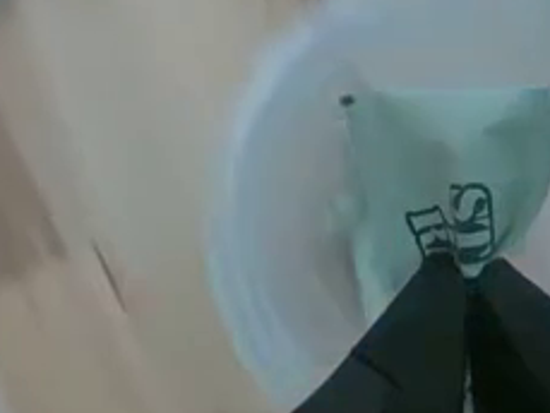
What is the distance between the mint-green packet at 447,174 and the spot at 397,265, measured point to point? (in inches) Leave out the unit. 0.8
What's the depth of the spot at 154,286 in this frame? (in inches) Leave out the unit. 9.5
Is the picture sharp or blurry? Blurry.
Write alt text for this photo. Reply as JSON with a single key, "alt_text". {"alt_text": "A dark gripper over a pale green packet with dark markings, in a whitish round container on a light wood-toned surface."}
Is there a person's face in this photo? No, there isn't.
